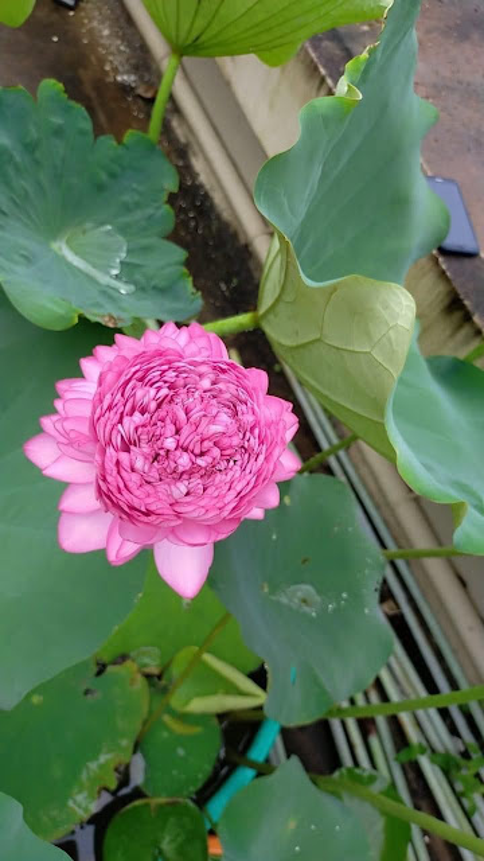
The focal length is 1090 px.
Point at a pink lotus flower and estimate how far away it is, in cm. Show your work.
Location: (164, 450)
Edge pixels: (59, 519), (266, 390)
Apparent size = sqrt((266 - 59)^2 + (519 - 390)^2) = 244 px
Physical size: about 14.4 cm
Distance = focal length * physical size / apparent size = 1090 * 14.4 / 244 = 64.3 cm
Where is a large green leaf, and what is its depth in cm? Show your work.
Location: (307, 596)
Edge pixels: (296, 478), (320, 715)
Apparent size = sqrt((320 - 296)^2 + (715 - 478)^2) = 238 px
Physical size: about 19.8 cm
Distance = focal length * physical size / apparent size = 1090 * 19.8 / 238 = 90.7 cm
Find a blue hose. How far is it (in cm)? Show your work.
Location: (244, 771)
Edge pixels: (207, 828), (277, 723)
Apparent size = sqrt((277 - 207)^2 + (828 - 723)^2) = 126 px
Physical size: about 11.5 cm
Distance = focal length * physical size / apparent size = 1090 * 11.5 / 126 = 99.5 cm
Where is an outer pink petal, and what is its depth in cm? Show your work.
Location: (183, 565)
Edge pixels: (153, 549), (206, 577)
Apparent size = sqrt((206 - 153)^2 + (577 - 549)^2) = 60 px
Physical size: about 3.6 cm
Distance = focal length * physical size / apparent size = 1090 * 3.6 / 60 = 65.4 cm
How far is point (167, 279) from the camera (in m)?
0.967
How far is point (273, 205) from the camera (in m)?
0.731
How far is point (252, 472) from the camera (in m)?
0.632
